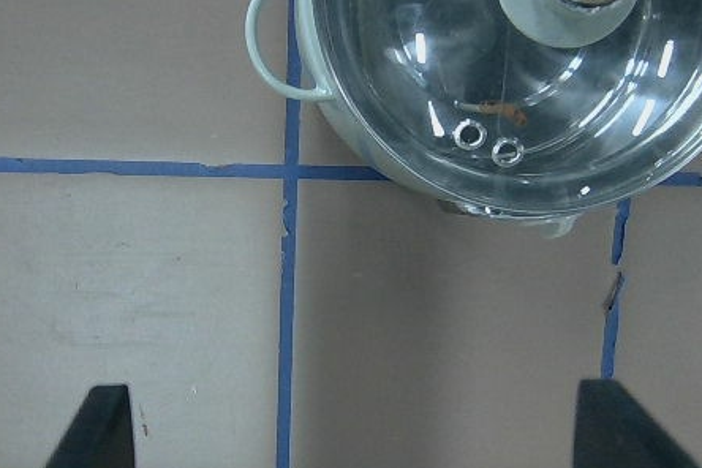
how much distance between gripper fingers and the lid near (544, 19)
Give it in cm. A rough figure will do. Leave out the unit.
24
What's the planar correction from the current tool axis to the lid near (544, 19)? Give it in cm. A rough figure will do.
right 10 and up 9
